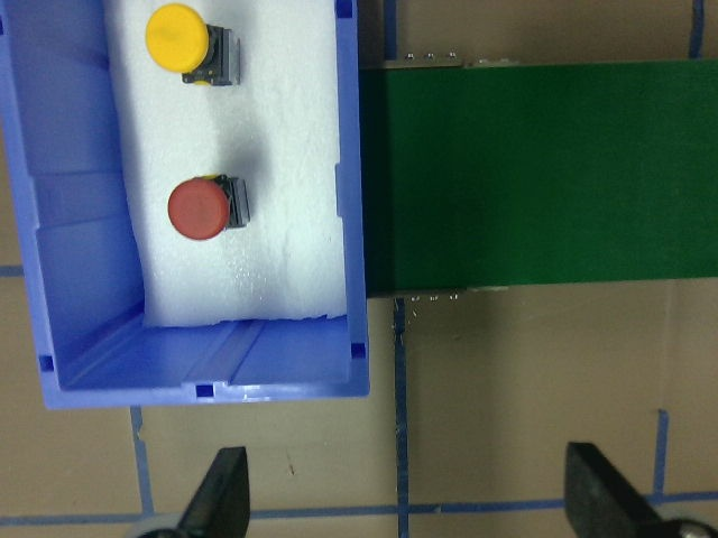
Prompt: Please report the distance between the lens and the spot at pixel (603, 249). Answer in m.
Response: The distance from the camera to the spot at pixel (603, 249) is 0.374 metres.

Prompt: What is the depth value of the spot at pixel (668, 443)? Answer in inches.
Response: The spot at pixel (668, 443) sits 19.0 inches from the camera.

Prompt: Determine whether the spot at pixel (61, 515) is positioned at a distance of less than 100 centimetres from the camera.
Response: Yes.

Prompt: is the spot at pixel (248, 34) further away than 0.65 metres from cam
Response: No.

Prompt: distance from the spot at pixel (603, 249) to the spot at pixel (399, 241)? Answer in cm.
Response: The spot at pixel (603, 249) and the spot at pixel (399, 241) are 14.6 centimetres apart.

